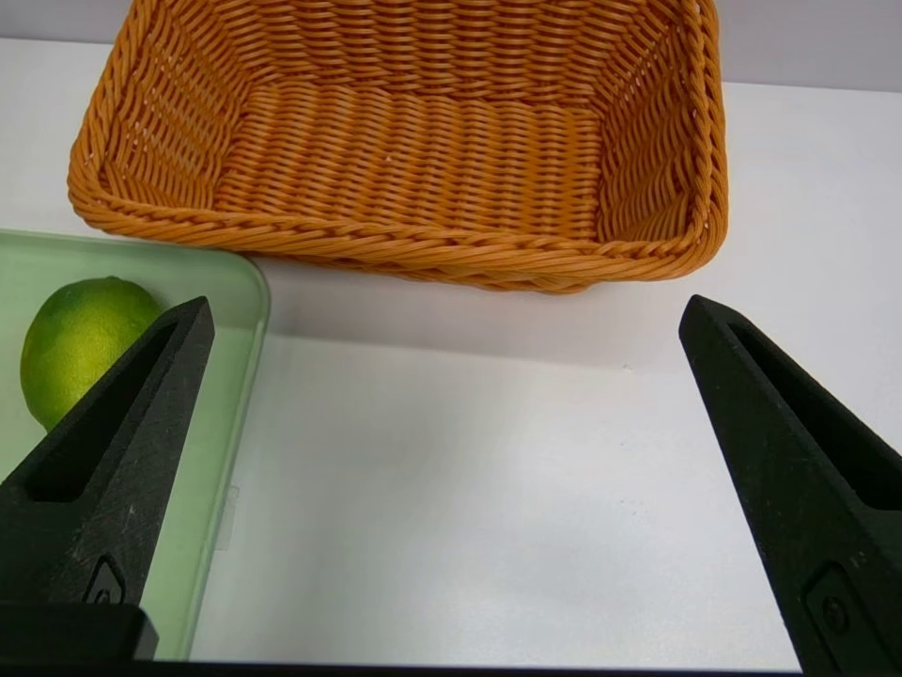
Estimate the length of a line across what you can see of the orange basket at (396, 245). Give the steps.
True span ~ 29.7 cm
Opposite edges: (72, 146), (725, 146)
Span in the image = 725 - 72 = 653 px
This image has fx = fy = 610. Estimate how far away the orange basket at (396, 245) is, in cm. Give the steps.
Depth = focal length * true span / span in the image = 610 * 29.7 / 653 = 27.7 cm
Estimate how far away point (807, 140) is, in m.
0.37
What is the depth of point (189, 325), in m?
0.10
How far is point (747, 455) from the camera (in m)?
0.09
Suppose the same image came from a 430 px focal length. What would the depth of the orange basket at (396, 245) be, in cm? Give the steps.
Depth = focal length * true span / span in the image = 430 * 29.7 / 653 = 19.6 cm
